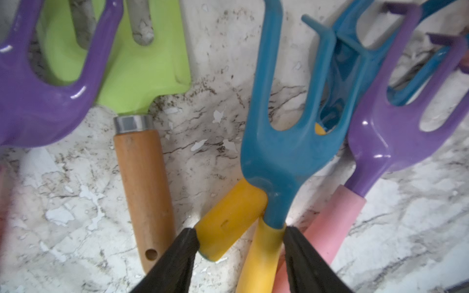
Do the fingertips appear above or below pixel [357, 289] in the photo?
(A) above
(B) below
(A) above
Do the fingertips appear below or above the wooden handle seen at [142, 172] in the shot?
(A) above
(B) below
(B) below
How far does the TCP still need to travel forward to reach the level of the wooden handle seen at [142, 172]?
1.1cm
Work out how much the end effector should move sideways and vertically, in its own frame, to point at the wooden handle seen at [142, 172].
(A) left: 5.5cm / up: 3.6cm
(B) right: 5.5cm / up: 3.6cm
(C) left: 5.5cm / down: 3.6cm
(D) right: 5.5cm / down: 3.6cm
(A) left: 5.5cm / up: 3.6cm
